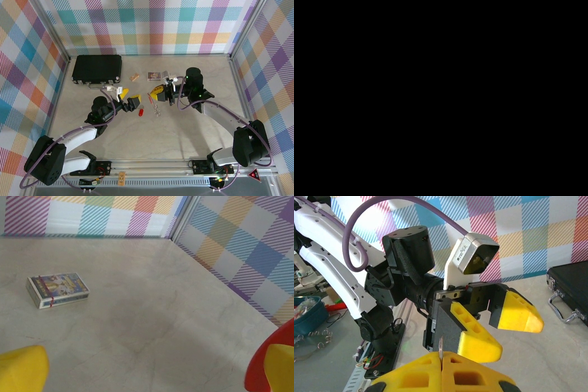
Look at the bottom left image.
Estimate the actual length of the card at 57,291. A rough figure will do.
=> 4 inches
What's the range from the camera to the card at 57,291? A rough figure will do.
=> 14 inches
